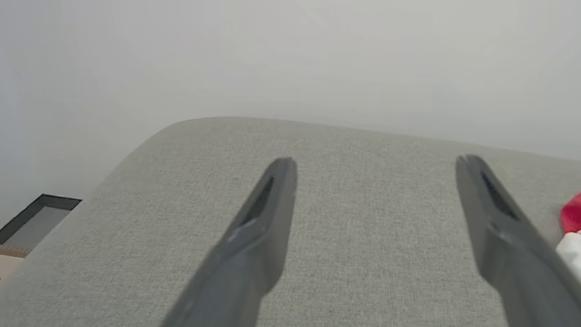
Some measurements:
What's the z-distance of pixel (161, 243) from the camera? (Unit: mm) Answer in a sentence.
Relative to the camera, pixel (161, 243) sits at a depth of 343 mm.
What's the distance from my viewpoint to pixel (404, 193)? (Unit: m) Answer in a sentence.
Pixel (404, 193) sits 0.379 m from the camera.
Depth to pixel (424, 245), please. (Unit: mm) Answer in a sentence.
The distance between the lens and pixel (424, 245) is 321 mm.
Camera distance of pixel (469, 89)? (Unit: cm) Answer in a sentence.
Measured from the camera, pixel (469, 89) is 57.6 cm away.
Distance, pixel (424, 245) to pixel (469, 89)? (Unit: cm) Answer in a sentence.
The distance of pixel (424, 245) from pixel (469, 89) is about 35.4 cm.
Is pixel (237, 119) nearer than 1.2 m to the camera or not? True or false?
True.
